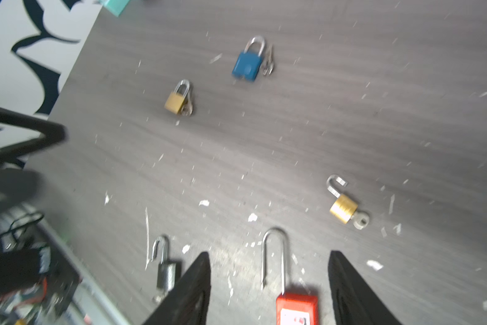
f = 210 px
Say the gripper slides left. Does it end up farther from the small brass padlock at 178,104? Answer yes or no.

No.

From the camera's viewpoint, is the gripper to the left of the blue padlock at 246,69? Answer yes or no.

No.

Would the fingertips stop short of the small brass padlock at 178,104 with the gripper advancing 13 cm? Answer yes or no.

Yes.

